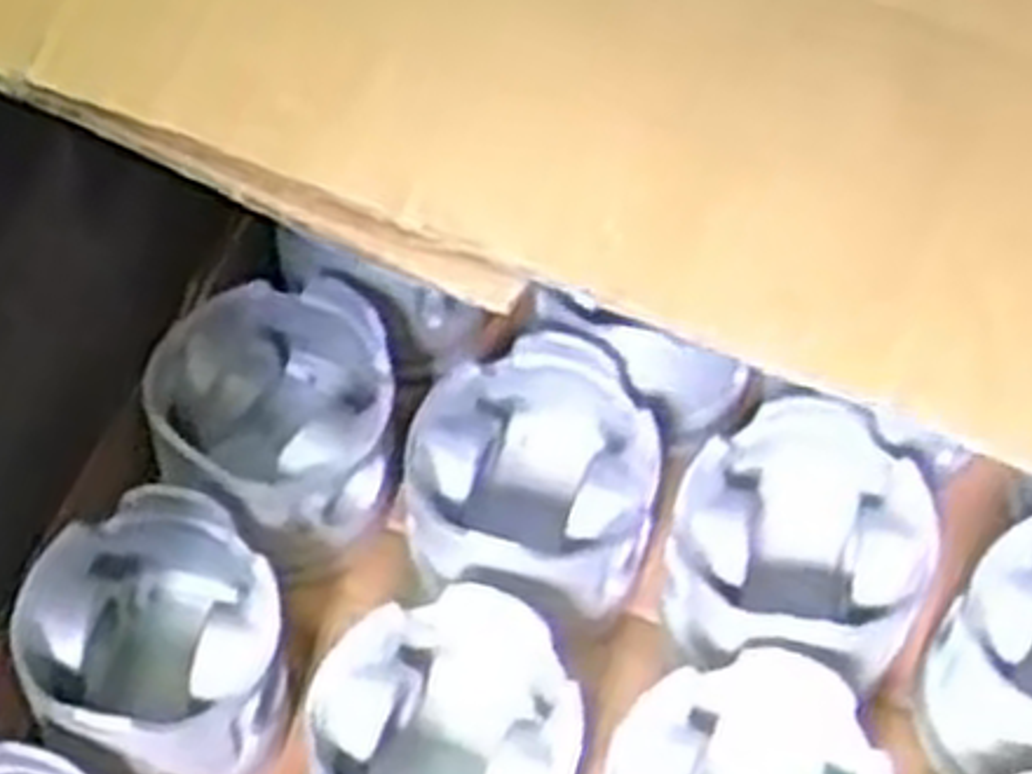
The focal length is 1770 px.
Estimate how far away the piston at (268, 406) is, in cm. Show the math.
Opposite edges: (281, 288), (281, 567)
Physical size: about 11.1 cm
Size in pixels = 567 - 288 = 279 px
Depth = focal length * physical size / size in pixels = 1770 * 11.1 / 279 = 70.4 cm
